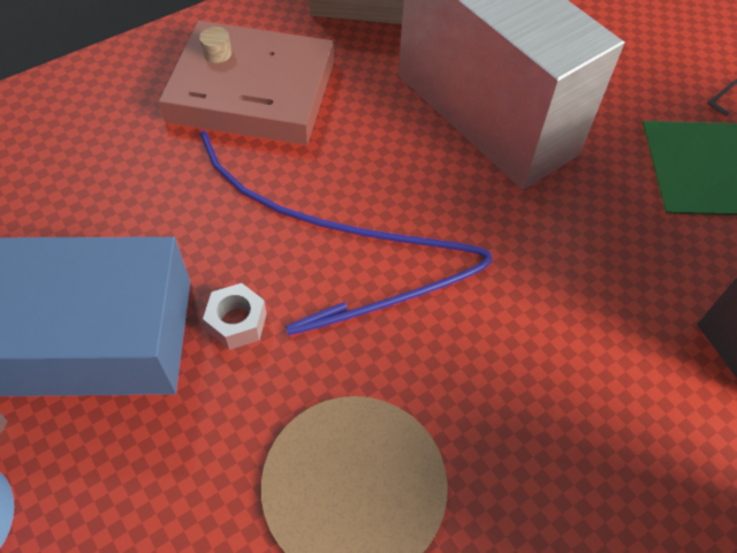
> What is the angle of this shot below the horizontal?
58 degrees
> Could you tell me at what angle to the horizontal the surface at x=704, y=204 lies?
0 degrees
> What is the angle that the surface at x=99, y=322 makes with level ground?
0 degrees
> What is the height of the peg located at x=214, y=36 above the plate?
0.015 m
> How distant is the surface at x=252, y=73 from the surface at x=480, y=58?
0.170 m
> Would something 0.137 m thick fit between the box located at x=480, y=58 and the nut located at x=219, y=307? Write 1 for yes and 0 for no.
1
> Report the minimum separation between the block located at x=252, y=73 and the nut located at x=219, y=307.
0.132 m
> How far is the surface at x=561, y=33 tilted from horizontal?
0 degrees
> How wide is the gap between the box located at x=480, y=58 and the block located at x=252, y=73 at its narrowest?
0.052 m
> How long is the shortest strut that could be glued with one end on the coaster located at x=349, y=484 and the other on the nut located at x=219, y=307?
0.055 m
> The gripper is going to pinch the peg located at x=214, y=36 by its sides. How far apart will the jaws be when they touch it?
0.021 m
